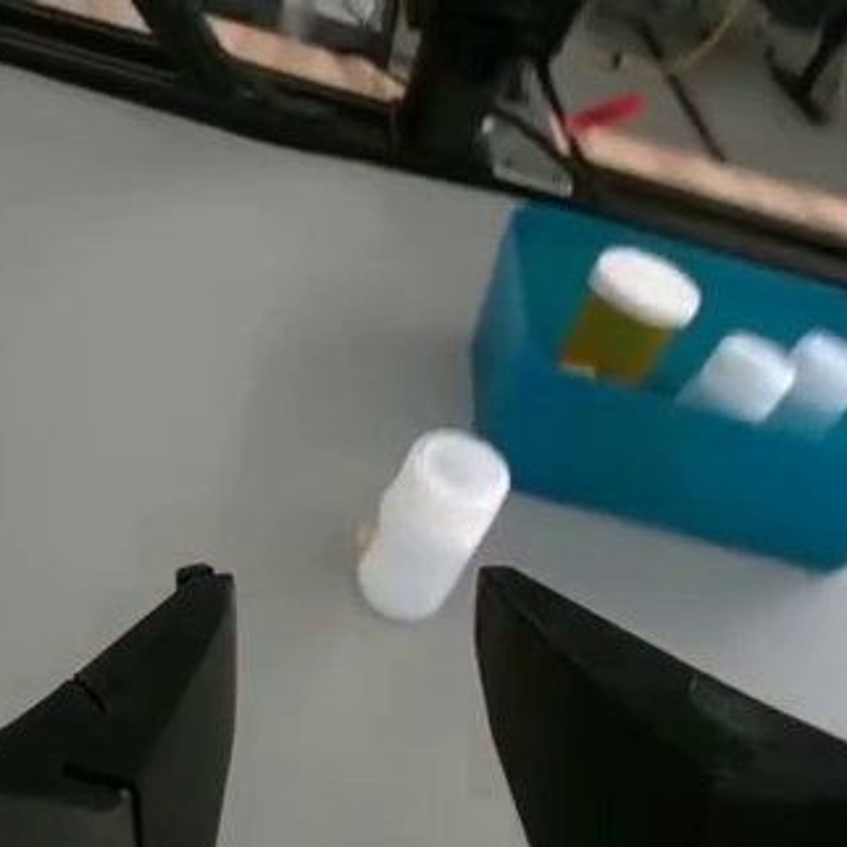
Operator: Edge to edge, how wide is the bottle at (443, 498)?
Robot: 3.3 cm
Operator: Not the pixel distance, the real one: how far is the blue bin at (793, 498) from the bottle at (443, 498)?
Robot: 17.8 cm
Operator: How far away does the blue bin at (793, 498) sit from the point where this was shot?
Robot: 34.1 cm
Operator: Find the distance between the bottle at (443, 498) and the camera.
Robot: 25.4 cm
